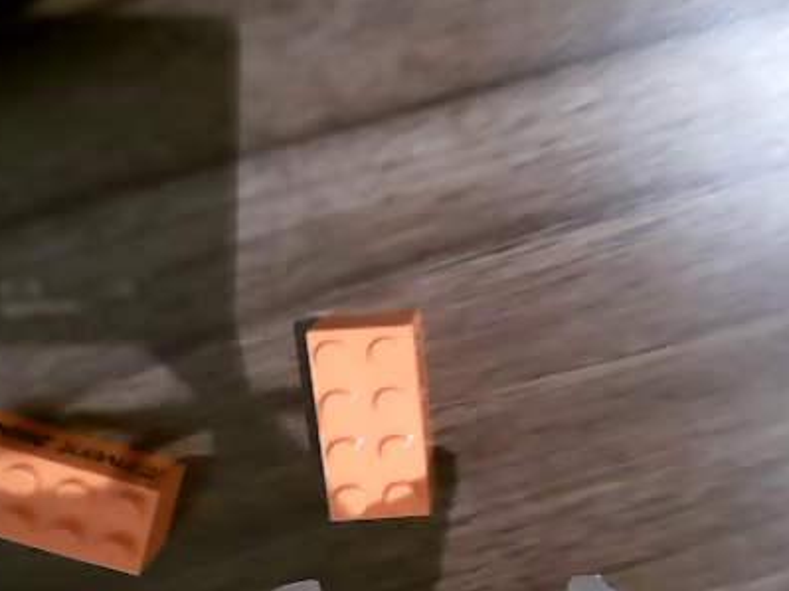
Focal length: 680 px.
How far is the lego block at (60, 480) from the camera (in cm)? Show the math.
Actual span: about 2.1 cm
Edge pixels: (42, 548), (74, 433)
Apparent span = sqrt((74 - 42)^2 + (548 - 433)^2) = 119 px
Depth = focal length * actual span / apparent span = 680 * 2.1 / 119 = 12.0 cm
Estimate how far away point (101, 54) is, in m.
0.12
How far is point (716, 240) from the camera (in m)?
0.13
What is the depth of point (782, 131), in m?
0.12
